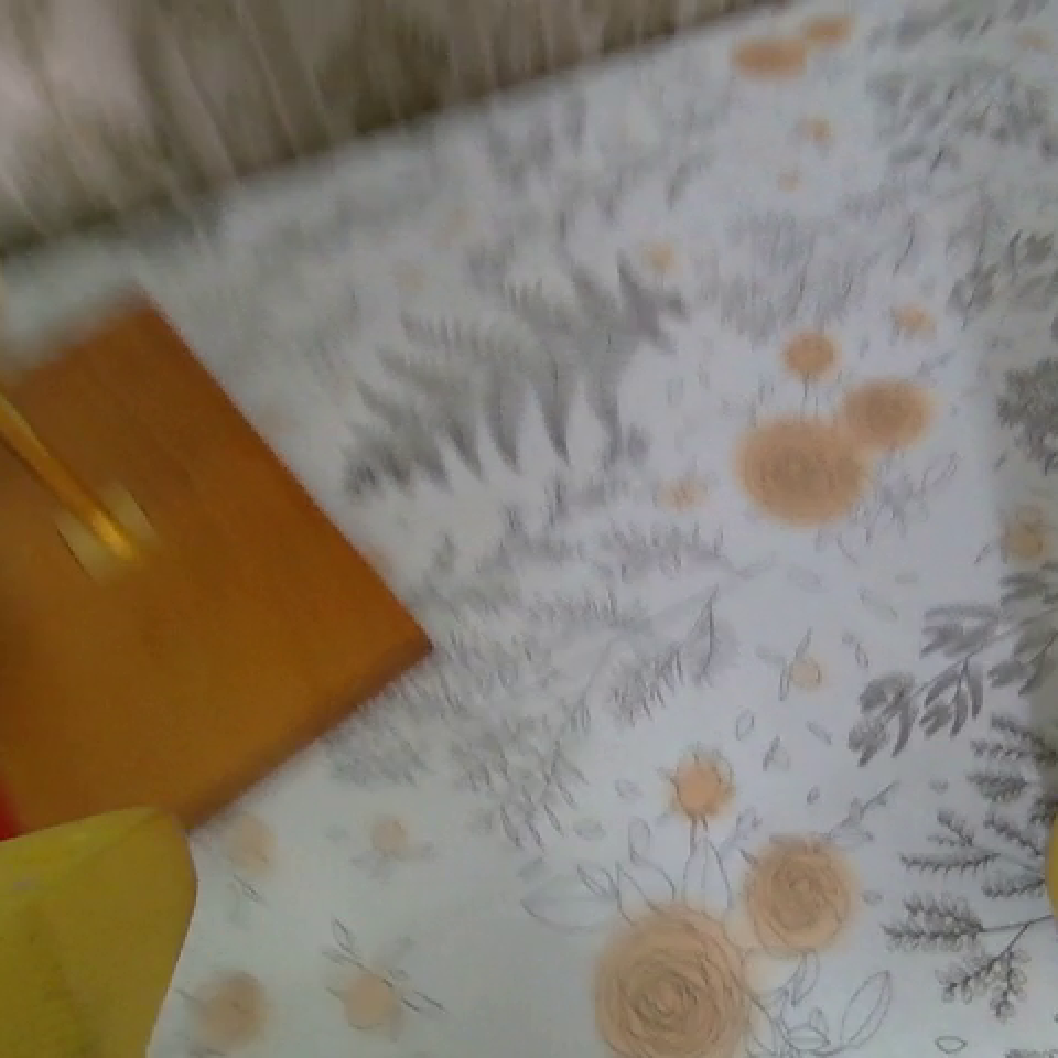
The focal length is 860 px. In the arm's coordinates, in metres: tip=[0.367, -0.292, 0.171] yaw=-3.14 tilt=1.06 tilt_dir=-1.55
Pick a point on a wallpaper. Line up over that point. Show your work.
Wallpaper: at (794, 386)
Going straight down, the gripper lands at: (637, 1006)
Offset right in the image ≈ 0.066 m
Offset up in the image ≈ 0.206 m
Image right, in the arm's axes = (cos(yaw), sin(yaw)) = (cos(-3.14), sin(-3.14)) = (-1.000, -0.002)
Image up, in the arm's axes = (-sin(yaw), cos(yaw)) = (0.002, -1.000)
Move = offset right * image right + offset up * image up = 0.066 * (-1.000, -0.002) + 0.206 * (0.002, -1.000) = (-0.066, -0.206) m
Target = tip + move = (0.367, -0.292) + (-0.066, -0.206) = (0.301, -0.498) m
Length of the move = sqrt((-0.066)^2 + (-0.206)^2) = 0.216 m
Lined up before moving (within 0.02 m)? 0.216 >= 0.02, so no
